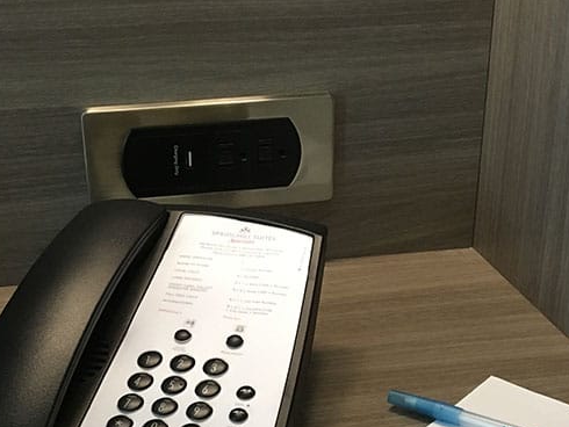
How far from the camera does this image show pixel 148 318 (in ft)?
1.83

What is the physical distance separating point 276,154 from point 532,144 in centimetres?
19

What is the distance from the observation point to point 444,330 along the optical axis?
681 mm

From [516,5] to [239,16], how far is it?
20 cm

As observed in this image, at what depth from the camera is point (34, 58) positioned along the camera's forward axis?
69 cm

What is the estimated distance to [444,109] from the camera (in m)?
0.77

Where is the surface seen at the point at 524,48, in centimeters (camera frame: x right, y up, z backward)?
(17, 12, -70)

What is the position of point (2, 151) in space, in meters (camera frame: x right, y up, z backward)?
(-0.22, 0.05, -0.71)

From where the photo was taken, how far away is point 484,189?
2.59ft

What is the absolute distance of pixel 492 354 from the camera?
645 millimetres

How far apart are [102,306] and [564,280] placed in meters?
0.33

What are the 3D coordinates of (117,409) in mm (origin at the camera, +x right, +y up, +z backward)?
(-90, -106, -500)

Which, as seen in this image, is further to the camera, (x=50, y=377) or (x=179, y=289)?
(x=179, y=289)

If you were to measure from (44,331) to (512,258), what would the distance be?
39 cm

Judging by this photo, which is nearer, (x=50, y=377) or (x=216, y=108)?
(x=50, y=377)

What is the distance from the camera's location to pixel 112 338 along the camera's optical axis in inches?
21.3

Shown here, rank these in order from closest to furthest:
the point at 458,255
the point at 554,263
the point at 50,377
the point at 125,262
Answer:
1. the point at 50,377
2. the point at 125,262
3. the point at 554,263
4. the point at 458,255

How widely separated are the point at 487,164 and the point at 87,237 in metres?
0.36

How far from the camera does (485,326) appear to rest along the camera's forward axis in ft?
2.25

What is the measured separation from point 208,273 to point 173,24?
22 centimetres

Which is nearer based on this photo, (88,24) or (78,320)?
(78,320)

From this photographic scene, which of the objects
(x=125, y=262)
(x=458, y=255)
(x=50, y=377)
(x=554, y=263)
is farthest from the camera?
(x=458, y=255)

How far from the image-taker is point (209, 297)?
57 cm
